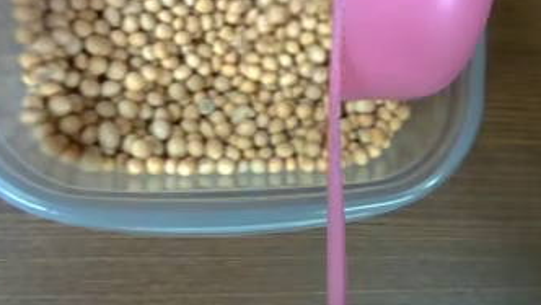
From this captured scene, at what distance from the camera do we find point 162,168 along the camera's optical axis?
191 millimetres

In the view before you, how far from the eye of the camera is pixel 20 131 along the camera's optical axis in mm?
165

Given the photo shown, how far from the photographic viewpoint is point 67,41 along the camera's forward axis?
0.608 feet

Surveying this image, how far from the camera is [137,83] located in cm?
19.3

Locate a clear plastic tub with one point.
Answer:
[199,207]

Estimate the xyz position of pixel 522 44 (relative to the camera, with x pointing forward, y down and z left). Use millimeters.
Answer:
(250, -54, -126)

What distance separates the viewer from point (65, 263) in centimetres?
22.5

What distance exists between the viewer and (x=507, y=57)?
0.818 ft

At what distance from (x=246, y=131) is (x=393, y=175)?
5.7cm

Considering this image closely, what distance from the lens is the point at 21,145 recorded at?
0.161m

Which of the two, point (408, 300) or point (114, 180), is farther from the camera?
point (408, 300)

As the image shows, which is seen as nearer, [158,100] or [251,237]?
[158,100]

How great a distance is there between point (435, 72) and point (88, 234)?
167mm

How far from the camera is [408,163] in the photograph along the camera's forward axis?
17.9 centimetres

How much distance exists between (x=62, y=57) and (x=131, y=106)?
0.027m

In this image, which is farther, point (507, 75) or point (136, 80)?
point (507, 75)

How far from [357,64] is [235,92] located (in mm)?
106

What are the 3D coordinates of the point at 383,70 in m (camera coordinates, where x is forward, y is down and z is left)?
(0.108, -0.017, -0.024)
